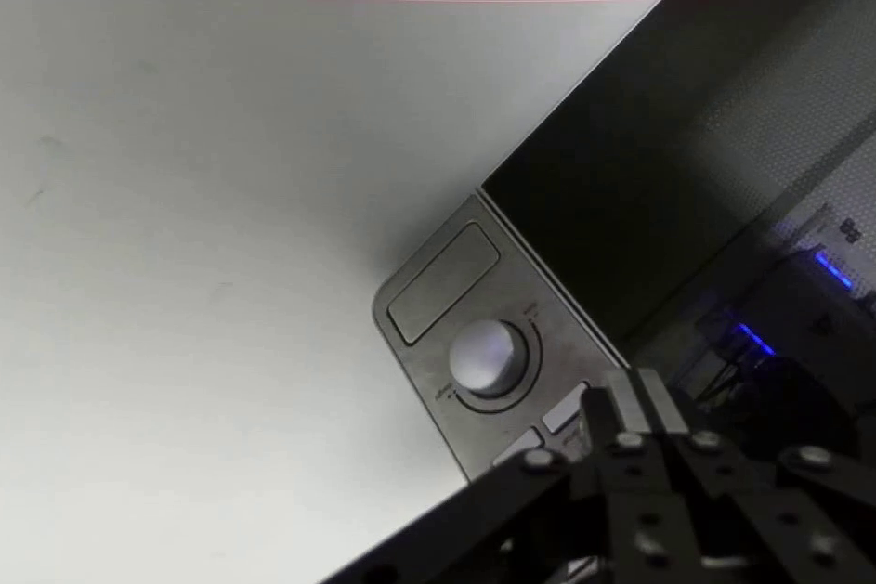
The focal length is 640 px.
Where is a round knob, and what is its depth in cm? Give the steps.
Pixel: (487, 358)
Opposite edges: (448, 359), (529, 359)
Apparent size = 529 - 448 = 81 px
Actual size ≈ 3.3 cm
Depth = focal length * actual size / apparent size = 640 * 3.3 / 81 = 26.1 cm
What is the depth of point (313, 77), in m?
0.227
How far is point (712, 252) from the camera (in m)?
0.233
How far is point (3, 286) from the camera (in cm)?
22.3
